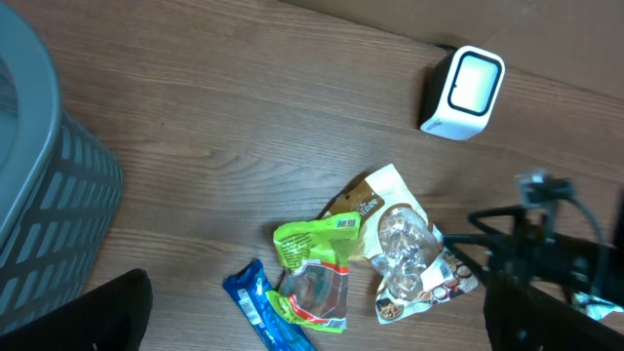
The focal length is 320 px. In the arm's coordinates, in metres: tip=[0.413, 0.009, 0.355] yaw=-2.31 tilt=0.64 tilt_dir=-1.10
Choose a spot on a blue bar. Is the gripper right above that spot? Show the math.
Blue bar: at (260, 311)
Going straight down, the gripper lands at: (247, 234)
Error right in the picture ≈ 0.019 m
Error up in the picture ≈ -0.096 m
Picture right, in the arm's axes = (cos(yaw), sin(yaw)) = (cos(-2.31), sin(-2.31)) = (-0.674, -0.739)
Picture up, in the arm's axes = (-sin(yaw), cos(yaw)) = (0.739, -0.674)
Move = error right × picture right + error up × picture up = 0.019 × (-0.674, -0.739) + (-0.096) × (0.739, -0.674) = (-0.084, 0.051) m
Target = tip + move = (0.413, 0.009) + (-0.084, 0.051) = (0.329, 0.060) m
Length of the move = √((-0.084)² + 0.051²) = 0.098 m
Lined up (within 0.02 m)? 0.098 ≥ 0.02, so no
